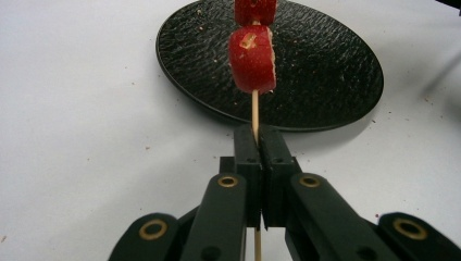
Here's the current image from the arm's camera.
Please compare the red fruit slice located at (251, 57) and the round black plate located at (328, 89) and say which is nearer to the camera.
The red fruit slice

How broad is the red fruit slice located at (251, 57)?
1.6 cm

